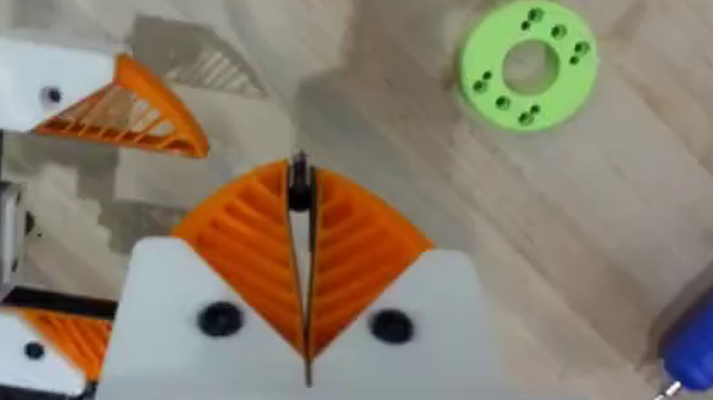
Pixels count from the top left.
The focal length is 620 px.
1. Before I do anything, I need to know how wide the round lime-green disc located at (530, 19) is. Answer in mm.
approximately 86 mm
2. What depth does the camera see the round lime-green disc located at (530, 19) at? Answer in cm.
approximately 41 cm
